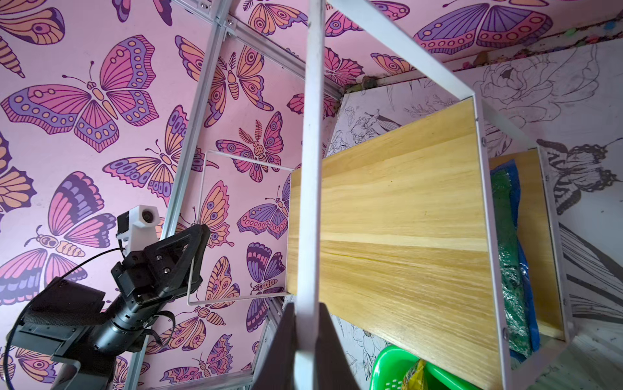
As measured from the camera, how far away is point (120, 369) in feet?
1.973

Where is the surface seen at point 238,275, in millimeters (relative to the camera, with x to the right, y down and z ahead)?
(-227, 260, 729)

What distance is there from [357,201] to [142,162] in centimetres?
54.7

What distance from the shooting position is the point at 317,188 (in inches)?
3.26

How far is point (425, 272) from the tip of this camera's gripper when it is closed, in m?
0.141

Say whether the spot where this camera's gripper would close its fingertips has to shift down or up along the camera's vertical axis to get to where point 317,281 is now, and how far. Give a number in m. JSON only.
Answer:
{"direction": "up", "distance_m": 0.020}

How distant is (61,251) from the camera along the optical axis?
0.506 meters

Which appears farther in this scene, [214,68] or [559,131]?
[214,68]

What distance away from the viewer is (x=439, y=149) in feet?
0.641

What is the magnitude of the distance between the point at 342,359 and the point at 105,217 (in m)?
0.682

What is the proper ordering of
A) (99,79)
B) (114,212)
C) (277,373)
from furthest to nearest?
(114,212) → (99,79) → (277,373)

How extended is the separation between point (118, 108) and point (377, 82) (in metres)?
0.640

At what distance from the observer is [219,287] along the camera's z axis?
27.81 inches

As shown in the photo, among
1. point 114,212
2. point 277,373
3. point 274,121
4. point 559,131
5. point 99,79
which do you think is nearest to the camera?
point 277,373

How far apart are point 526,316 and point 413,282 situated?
105 mm

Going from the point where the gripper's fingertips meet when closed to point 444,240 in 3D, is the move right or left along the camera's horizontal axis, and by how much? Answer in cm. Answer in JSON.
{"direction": "right", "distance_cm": 11.4}

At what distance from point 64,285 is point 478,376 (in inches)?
15.71

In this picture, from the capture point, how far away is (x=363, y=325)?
23.3cm

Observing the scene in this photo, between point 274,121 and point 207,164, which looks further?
point 274,121

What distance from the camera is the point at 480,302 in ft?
0.502

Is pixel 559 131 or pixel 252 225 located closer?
pixel 559 131

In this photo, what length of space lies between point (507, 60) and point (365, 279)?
413mm

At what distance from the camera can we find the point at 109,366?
0.887 feet

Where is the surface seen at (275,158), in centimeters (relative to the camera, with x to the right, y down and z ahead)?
(-9.8, -9.9, 70.9)

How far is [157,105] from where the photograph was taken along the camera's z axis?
531 millimetres

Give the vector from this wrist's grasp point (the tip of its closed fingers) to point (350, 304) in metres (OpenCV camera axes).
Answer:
(0.051, 0.070, 0.155)

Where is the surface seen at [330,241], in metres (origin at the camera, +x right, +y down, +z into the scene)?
(0.033, 0.063, 0.296)
